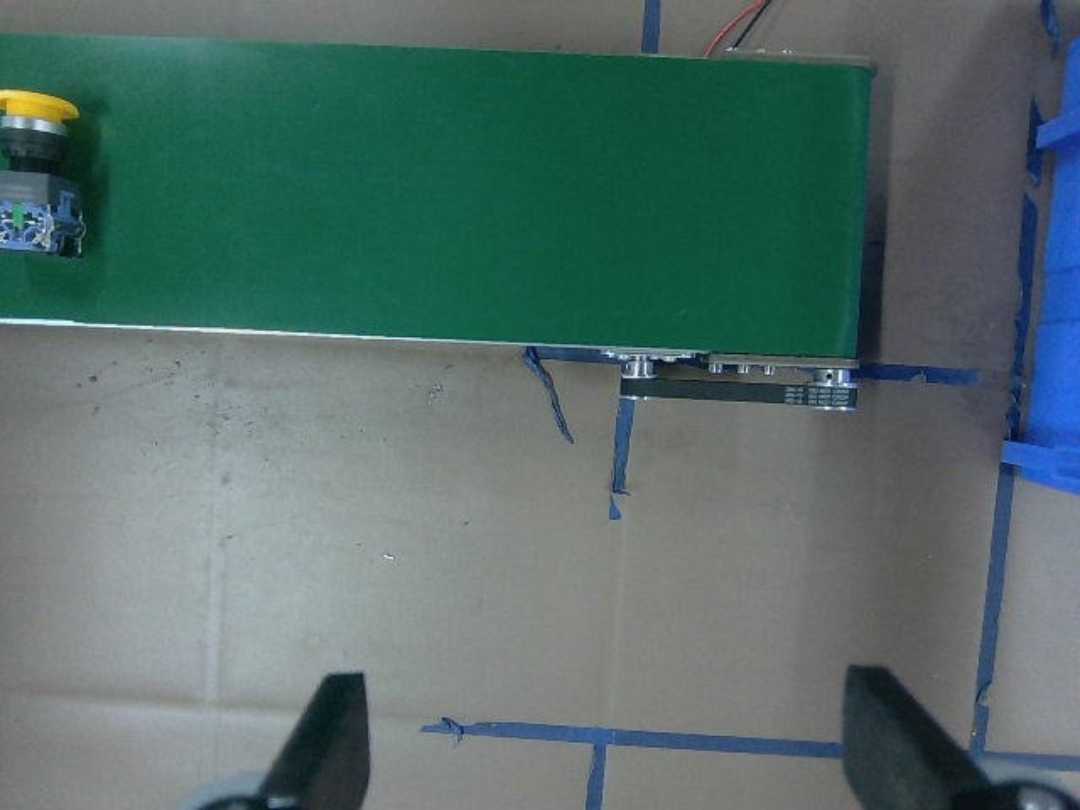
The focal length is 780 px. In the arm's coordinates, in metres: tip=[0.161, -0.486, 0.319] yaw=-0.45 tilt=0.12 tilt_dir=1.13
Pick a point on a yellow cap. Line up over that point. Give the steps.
Yellow cap: pixel (21, 102)
Going straight down, the gripper lands at: (566, 502)
Error right in the picture ≈ -0.270 m
Error up in the picture ≈ 0.216 m
Picture right, in the arm's axes = (cos(yaw), sin(yaw)) = (cos(-0.45), sin(-0.45)) = (0.900, -0.435)
Picture up, in the arm's axes = (-sin(yaw), cos(yaw)) = (0.435, 0.900)
Move = error right × picture right + error up × picture up = -0.270 × (0.900, -0.435) + 0.216 × (0.435, 0.900) = (-0.149, 0.312) m
Goal = tip + move = (0.161, -0.486) + (-0.149, 0.312) = (0.012, -0.174) m
Length of the move = √((-0.149)² + 0.312²) = 0.346 m
Lined up before moving (within 0.02 m)? 0.346 ≥ 0.02, so no
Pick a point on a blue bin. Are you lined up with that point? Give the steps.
Blue bin: pixel (1048, 454)
Going straight down, the gripper lands at: (566, 502)
Error right in the picture ≈ 0.266 m
Error up in the picture ≈ 0.029 m
Picture right, in the arm's axes = (cos(yaw), sin(yaw)) = (cos(-0.45), sin(-0.45)) = (0.900, -0.435)
Picture up, in the arm's axes = (-sin(yaw), cos(yaw)) = (0.435, 0.900)
Move = error right × picture right + error up × picture up = 0.266 × (0.900, -0.435) + 0.029 × (0.435, 0.900) = (0.252, -0.090) m
Goal = tip + move = (0.161, -0.486) + (0.252, -0.090) = (0.413, -0.576) m
Length of the move = √(0.252² + (-0.090)²) = 0.268 m
Lined up (within 0.02 m)? 0.268 ≥ 0.02, so no
